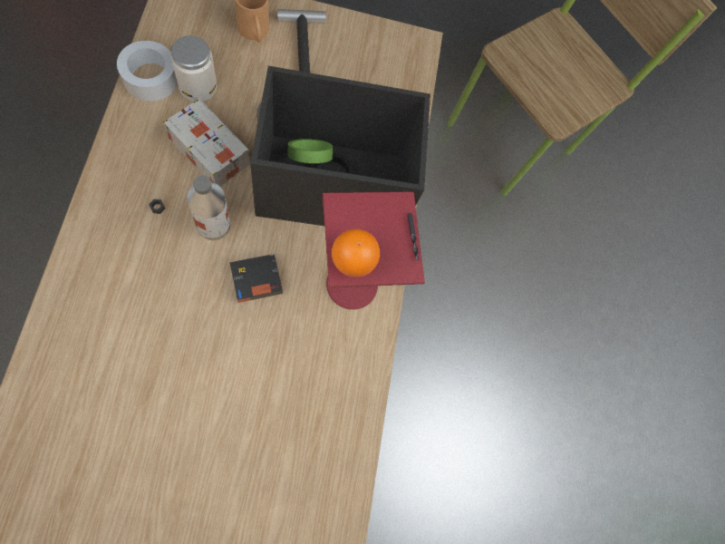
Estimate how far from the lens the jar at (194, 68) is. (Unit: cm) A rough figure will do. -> Its depth is about 110 centimeters.
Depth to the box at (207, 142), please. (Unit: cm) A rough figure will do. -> Its depth is about 110 centimeters.
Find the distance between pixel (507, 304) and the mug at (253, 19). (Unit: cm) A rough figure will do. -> Just about 143 centimeters.
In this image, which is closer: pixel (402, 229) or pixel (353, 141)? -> That's pixel (402, 229).
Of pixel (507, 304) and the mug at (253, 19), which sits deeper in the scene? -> Pixel (507, 304).
